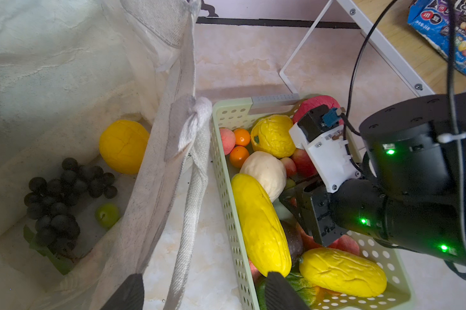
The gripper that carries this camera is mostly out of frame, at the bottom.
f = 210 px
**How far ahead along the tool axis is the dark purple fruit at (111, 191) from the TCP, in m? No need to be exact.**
Approx. 0.20 m.

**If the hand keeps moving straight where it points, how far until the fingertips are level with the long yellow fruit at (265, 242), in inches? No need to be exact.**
Approx. 5 in.

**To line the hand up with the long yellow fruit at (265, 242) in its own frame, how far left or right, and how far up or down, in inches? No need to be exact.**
Right: 3 in, then down: 4 in.

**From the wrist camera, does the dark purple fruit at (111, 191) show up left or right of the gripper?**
Left.

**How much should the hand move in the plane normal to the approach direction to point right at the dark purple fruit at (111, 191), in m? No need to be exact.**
Left: 0.13 m, then down: 0.08 m.

